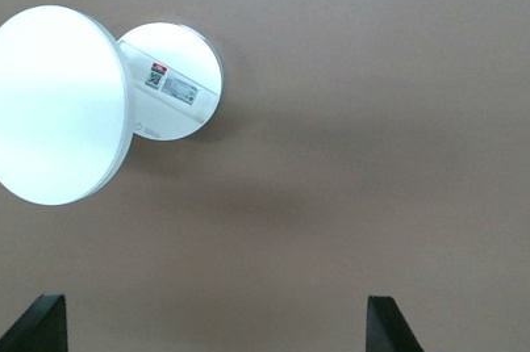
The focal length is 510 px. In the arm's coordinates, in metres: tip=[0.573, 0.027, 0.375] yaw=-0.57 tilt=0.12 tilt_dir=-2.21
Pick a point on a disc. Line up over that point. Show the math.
Disc: pixel (88, 103)
Going straight down, the gripper lands at: (243, 98)
Error right in the picture ≈ -0.079 m
Error up in the picture ≈ 0.044 m
Picture right, in the arm's axes = (cos(yaw), sin(yaw)) = (cos(-0.57), sin(-0.57)) = (0.842, -0.540)
Picture up, in the arm's axes = (-sin(yaw), cos(yaw)) = (0.540, 0.842)
Move = error right × picture right + error up × picture up = -0.079 × (0.842, -0.540) + 0.044 × (0.540, 0.842) = (-0.043, 0.080) m
New position = tip + move = (0.573, 0.027) + (-0.043, 0.080) = (0.530, 0.107) m
Length of the move = √((-0.043)² + 0.080²) = 0.091 m
Lined up to begin with (within 0.02 m)? 0.091 ≥ 0.02, so no
